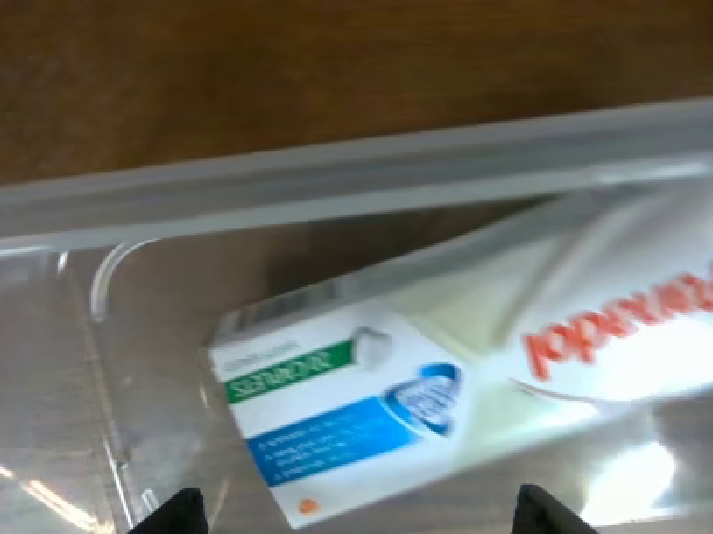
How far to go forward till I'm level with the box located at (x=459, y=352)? The box located at (x=459, y=352) is 4.1 cm ahead.
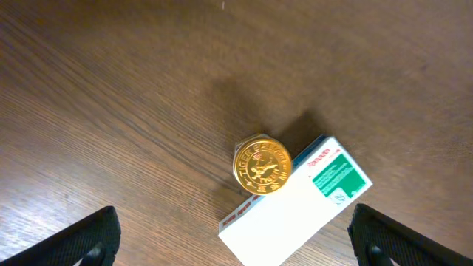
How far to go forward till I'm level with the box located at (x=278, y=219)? The box located at (x=278, y=219) is 6.9 cm ahead.
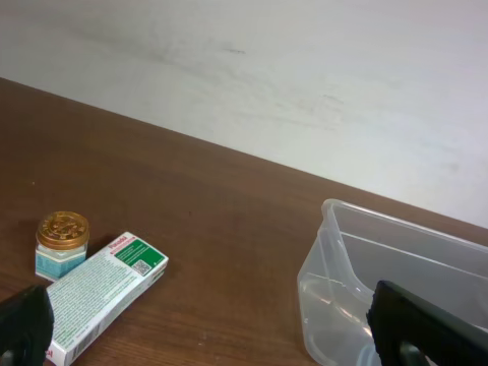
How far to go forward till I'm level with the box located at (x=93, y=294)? The box located at (x=93, y=294) is 11.5 cm ahead.
